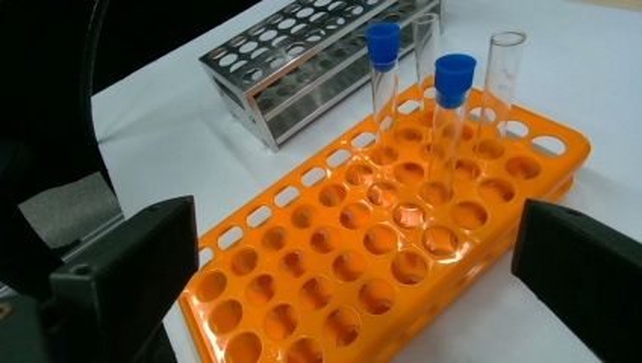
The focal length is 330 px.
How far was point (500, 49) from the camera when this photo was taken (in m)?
0.156

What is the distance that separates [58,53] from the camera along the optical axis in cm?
98.1

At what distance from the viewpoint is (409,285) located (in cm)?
16.2

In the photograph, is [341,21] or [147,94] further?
[147,94]

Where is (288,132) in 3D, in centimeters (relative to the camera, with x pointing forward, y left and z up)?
(31.8, 3.1, 4.7)

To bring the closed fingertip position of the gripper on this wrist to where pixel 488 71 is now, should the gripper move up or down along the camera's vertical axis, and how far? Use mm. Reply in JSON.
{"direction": "up", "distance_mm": 64}

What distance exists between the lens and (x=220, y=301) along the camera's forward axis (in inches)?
7.17

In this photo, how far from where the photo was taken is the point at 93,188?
58.80 inches

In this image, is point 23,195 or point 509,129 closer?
point 509,129

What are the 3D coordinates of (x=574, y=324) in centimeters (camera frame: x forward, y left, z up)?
(7.3, -5.7, -3.2)

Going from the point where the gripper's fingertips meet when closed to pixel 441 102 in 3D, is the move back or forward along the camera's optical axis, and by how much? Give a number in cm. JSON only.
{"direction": "forward", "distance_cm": 3.4}

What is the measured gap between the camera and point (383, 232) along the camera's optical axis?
0.610ft

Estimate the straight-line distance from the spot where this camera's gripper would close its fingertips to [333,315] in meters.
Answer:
0.080

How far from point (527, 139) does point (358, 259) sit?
126 millimetres

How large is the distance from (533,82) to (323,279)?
0.263 m

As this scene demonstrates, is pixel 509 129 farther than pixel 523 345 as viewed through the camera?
Yes

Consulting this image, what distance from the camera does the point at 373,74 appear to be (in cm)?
17.5

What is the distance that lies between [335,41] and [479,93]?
0.151 m

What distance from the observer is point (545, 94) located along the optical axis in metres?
0.281

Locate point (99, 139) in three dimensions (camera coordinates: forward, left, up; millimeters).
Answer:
(424, 287, 54)

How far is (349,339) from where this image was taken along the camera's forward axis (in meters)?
0.162

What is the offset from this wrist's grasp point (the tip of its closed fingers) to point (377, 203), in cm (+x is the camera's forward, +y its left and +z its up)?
(9.2, -2.7, -0.7)

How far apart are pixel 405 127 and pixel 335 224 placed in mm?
89

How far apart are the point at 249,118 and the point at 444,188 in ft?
0.654

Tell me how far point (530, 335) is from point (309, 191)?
14.9 cm

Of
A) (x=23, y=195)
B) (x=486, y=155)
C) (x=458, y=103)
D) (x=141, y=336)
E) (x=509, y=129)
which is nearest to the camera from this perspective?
(x=141, y=336)

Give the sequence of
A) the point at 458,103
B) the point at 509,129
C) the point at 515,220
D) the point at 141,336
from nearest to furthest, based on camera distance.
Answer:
the point at 141,336 → the point at 458,103 → the point at 515,220 → the point at 509,129
